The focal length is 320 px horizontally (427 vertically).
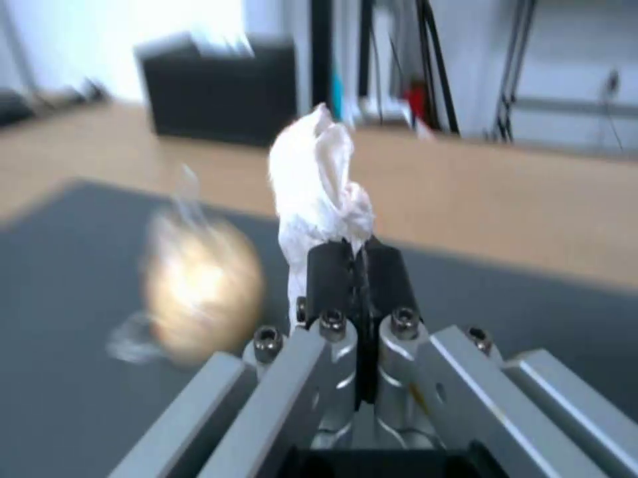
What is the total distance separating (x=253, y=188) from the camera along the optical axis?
0.383m

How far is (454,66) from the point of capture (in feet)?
7.876

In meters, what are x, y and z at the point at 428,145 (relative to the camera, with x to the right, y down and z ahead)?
(0.155, -0.098, 0.459)

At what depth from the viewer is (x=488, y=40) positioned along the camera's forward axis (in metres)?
2.268

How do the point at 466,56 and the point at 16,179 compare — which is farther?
the point at 466,56

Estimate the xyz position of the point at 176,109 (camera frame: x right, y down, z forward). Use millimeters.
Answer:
(-205, -139, 467)

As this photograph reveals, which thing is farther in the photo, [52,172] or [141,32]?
[141,32]

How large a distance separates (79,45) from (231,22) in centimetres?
34.7

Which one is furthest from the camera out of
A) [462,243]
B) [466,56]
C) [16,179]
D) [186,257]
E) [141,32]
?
[466,56]

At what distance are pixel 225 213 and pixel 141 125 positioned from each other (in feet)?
0.997

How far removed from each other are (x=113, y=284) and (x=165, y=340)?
11.3 centimetres

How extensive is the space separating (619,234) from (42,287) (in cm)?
51.9

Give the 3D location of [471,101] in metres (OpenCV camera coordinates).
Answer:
(1.158, -0.773, 2.459)

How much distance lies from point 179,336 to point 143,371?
0.044 metres

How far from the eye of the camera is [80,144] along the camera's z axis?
49.0cm

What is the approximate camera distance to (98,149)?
473mm

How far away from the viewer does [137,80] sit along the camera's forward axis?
2.044ft

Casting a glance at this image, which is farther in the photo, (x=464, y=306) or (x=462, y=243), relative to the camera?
(x=462, y=243)

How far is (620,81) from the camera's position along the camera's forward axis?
2116mm

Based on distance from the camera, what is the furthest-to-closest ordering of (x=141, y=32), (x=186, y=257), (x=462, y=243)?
(x=141, y=32), (x=462, y=243), (x=186, y=257)

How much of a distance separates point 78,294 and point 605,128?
2.995 m

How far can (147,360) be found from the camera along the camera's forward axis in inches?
8.66

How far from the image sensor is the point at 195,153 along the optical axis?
45.7cm
